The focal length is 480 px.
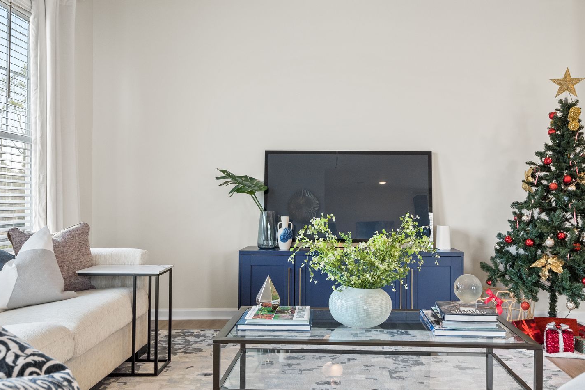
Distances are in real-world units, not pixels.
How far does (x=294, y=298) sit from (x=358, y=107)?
181 cm

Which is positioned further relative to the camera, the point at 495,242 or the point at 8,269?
the point at 495,242

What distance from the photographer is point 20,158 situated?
11.8ft

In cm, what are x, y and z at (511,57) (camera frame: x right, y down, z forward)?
(199, -125, 432)

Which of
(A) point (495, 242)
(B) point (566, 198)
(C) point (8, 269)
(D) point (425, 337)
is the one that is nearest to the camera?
(D) point (425, 337)

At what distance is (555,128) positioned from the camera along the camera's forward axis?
372 centimetres

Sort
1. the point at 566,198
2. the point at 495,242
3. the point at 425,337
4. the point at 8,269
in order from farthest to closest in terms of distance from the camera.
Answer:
1. the point at 495,242
2. the point at 566,198
3. the point at 8,269
4. the point at 425,337

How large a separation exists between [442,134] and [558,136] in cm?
99

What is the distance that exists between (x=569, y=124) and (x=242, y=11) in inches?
117

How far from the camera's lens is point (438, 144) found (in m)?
4.35

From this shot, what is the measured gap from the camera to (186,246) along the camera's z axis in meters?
4.51

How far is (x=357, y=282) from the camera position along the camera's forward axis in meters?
2.06

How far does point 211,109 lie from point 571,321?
3.52 m

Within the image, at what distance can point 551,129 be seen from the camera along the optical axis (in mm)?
3737

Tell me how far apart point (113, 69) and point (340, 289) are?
136 inches

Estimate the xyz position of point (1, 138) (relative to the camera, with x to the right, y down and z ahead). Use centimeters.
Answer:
(-193, -37, 340)

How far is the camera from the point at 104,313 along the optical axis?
266cm

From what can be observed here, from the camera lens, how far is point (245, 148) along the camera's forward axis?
4.50 m

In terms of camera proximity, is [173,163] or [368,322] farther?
[173,163]

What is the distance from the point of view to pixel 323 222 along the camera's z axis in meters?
2.16

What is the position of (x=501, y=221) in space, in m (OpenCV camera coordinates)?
(1.91, 0.24, 4.29)

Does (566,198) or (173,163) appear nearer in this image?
(566,198)

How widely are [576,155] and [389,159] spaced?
4.94ft
